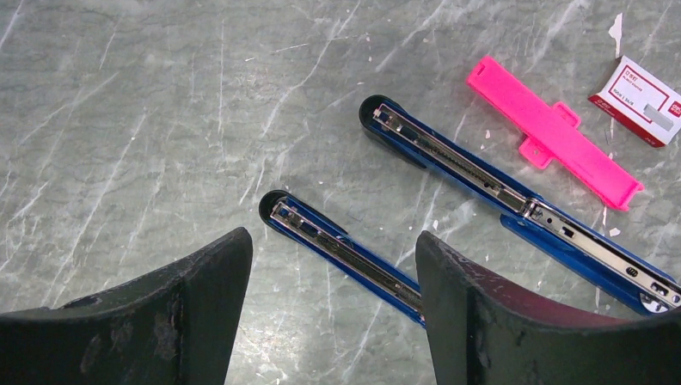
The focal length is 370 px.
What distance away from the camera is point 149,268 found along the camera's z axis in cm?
29.3

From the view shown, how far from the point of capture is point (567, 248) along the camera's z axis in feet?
0.88

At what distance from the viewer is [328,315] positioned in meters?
0.29

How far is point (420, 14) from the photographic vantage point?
0.29 m

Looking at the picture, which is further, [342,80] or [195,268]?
[342,80]

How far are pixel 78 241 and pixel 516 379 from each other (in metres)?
0.33

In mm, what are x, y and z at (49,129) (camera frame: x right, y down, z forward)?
(-229, -50, 294)

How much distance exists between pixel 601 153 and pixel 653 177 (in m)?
0.06

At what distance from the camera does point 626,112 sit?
0.28 metres

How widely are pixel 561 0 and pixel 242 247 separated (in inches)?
12.45

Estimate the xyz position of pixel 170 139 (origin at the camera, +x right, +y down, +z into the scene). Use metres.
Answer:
(-0.133, -0.042, 0.293)

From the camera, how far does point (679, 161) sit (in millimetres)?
290

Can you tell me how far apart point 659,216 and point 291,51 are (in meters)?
0.32

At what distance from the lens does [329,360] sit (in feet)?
0.95

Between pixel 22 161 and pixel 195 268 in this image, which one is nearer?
pixel 195 268

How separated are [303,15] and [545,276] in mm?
282

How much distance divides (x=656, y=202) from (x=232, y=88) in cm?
35.1

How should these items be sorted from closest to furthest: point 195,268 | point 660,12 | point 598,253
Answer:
1. point 195,268
2. point 598,253
3. point 660,12

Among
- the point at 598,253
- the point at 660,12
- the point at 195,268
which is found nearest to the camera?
the point at 195,268

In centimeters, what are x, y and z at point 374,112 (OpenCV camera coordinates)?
(2.4, -5.7, 26.4)

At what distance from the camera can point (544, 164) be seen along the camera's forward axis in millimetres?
280

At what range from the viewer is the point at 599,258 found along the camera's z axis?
26.4cm

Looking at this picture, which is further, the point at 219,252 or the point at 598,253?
the point at 598,253
